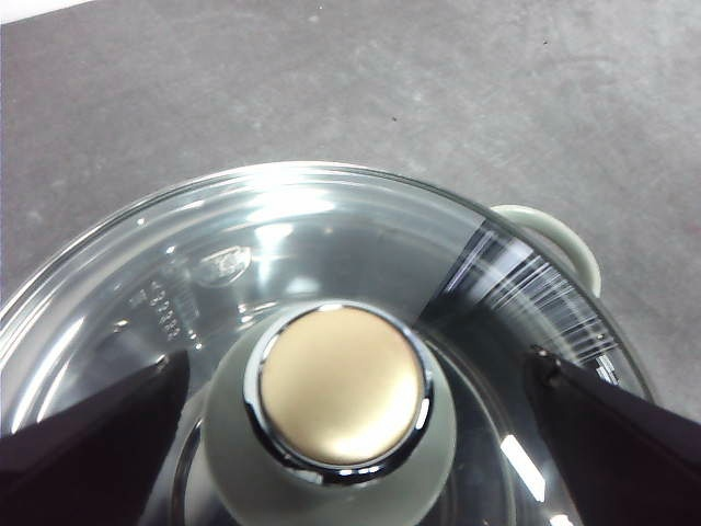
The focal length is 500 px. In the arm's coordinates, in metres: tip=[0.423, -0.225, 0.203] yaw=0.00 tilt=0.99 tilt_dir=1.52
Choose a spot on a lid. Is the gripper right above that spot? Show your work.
Lid: at (198, 269)
Where the gripper would land: (358, 364)
Error right in the image ≈ -0.065 m
Error up in the image ≈ 0.070 m
Image right, in the arm's axes = (cos(yaw), sin(yaw)) = (cos(0.00), sin(0.00)) = (1.000, 0.000)
Image up, in the arm's axes = (-sin(yaw), cos(yaw)) = (0.000, 1.000)
Move = error right × image right + error up × image up = -0.065 × (1.000, 0.000) + 0.070 × (0.000, 1.000) = (-0.065, 0.070) m
Goal = tip + move = (0.423, -0.225) + (-0.065, 0.070) = (0.358, -0.155) m
Distance to move = √((-0.065)² + 0.070²) = 0.096 m
Lined up (within 0.02 m)? 0.096 ≥ 0.02, so no
